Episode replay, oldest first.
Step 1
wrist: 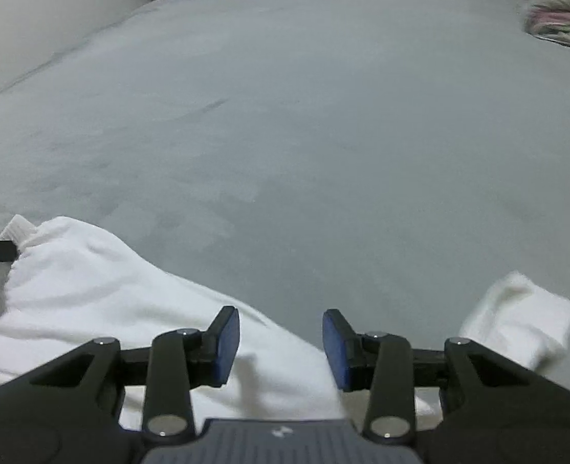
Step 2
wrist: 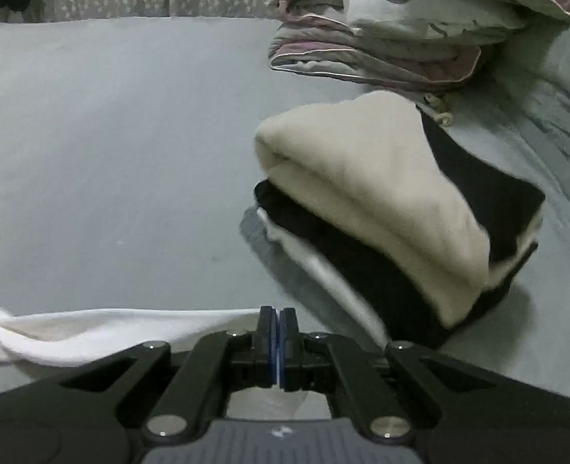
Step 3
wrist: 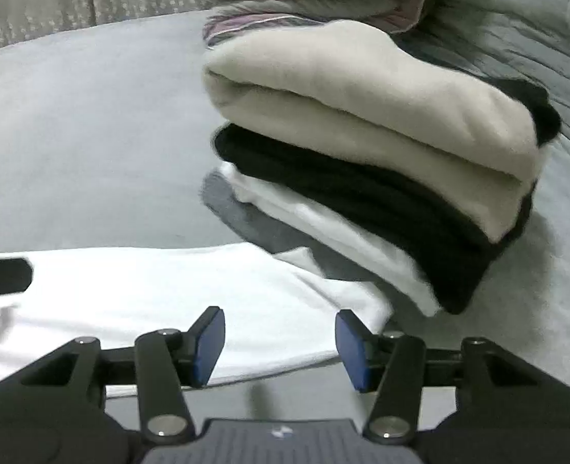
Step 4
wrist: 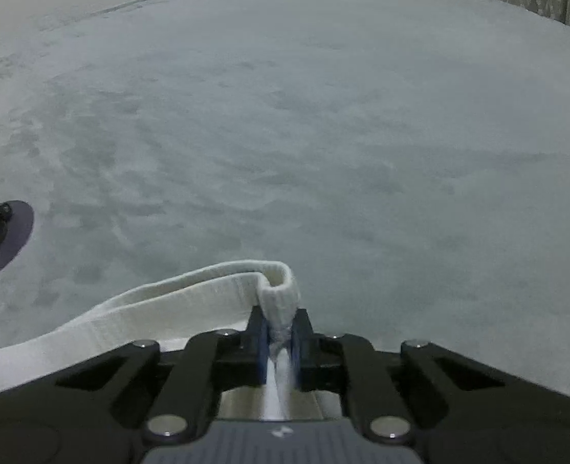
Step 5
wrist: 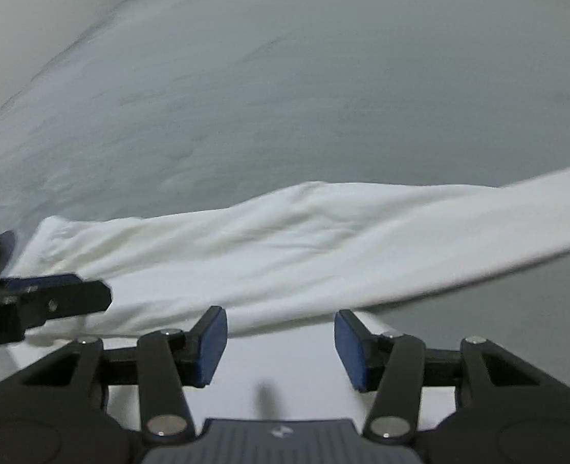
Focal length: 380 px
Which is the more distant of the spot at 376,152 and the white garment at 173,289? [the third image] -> That's the white garment at 173,289.
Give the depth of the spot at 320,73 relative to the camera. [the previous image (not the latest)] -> Estimated at 0.378 metres.
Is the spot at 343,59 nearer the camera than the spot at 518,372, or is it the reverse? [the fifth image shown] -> The spot at 518,372 is closest.
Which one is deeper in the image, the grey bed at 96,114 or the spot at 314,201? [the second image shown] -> the grey bed at 96,114
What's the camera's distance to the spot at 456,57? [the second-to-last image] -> Roughly 0.437 metres.
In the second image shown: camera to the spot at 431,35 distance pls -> Estimated at 0.587 metres.
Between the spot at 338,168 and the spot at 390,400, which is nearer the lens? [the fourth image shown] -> The spot at 390,400 is closer.
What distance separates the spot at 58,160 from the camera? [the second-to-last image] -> Roughly 0.280 metres from the viewpoint.
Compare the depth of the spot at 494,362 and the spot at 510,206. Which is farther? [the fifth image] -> It would be the spot at 510,206.
